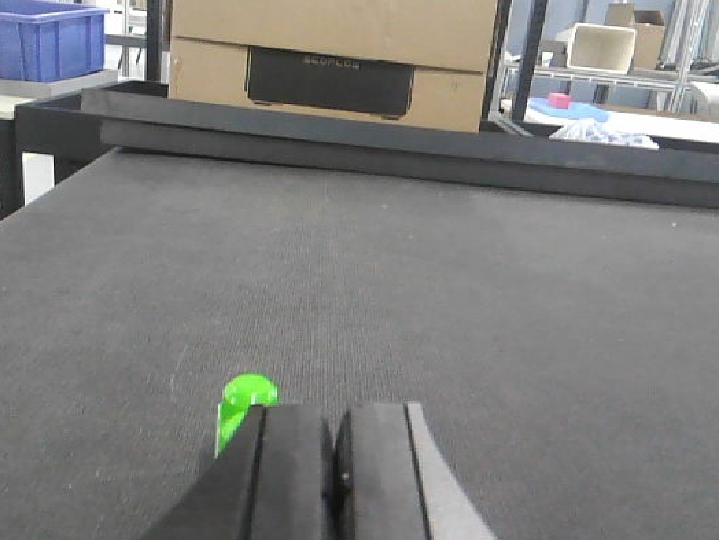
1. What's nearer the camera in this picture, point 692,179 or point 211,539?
point 211,539
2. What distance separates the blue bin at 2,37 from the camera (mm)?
about 1399 millimeters
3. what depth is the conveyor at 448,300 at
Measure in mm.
about 591 millimeters
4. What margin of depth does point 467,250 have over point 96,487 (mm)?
about 401 millimeters
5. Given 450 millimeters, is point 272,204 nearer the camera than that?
no
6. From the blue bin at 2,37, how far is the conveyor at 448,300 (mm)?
about 1270 millimeters
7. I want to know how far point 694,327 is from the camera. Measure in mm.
about 607 millimeters
